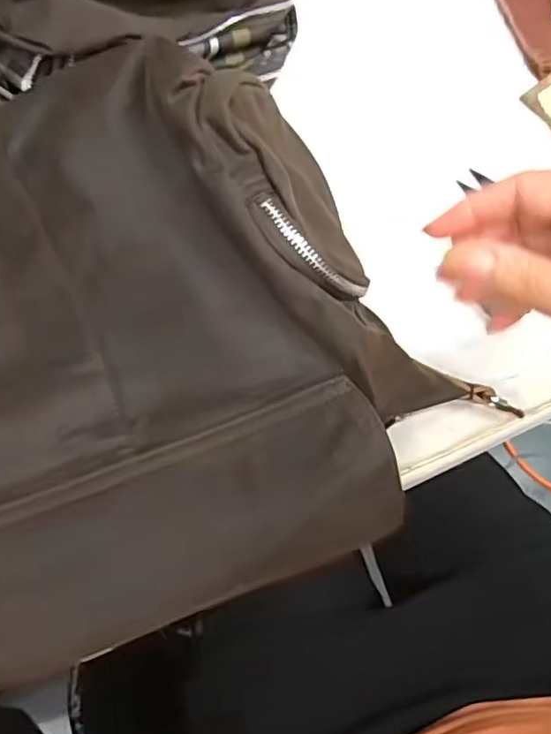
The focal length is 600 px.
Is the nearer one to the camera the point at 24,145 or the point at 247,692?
the point at 24,145

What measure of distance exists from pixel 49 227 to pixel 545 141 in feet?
1.05

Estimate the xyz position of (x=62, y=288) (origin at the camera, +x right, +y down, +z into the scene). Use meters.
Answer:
(-0.105, -0.039, 0.309)

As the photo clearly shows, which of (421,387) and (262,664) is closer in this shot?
(421,387)

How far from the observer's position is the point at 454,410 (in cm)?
33.1

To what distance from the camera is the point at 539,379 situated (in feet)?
1.09

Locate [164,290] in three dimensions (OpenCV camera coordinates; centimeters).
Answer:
(-5.4, -3.8, 30.4)

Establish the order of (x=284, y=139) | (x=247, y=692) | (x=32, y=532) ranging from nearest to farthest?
(x=32, y=532)
(x=284, y=139)
(x=247, y=692)

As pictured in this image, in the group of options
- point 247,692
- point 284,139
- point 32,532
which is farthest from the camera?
point 247,692

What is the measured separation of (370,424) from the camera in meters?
0.28

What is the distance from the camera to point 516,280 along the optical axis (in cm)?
23.3

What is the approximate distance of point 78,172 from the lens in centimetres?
30.1

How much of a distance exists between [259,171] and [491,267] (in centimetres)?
11.7

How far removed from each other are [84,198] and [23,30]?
0.09 m

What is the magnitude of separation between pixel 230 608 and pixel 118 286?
0.28 meters

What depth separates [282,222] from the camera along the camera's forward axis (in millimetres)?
276

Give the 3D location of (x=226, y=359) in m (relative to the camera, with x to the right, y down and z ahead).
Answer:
(-0.023, -0.003, 0.295)

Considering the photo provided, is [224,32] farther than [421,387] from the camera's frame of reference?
Yes

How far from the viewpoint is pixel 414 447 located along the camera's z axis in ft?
1.07

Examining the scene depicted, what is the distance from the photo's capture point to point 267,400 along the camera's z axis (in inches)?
11.31

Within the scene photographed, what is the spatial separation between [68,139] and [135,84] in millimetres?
41

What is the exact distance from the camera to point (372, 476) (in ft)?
0.91

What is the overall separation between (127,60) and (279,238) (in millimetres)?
109
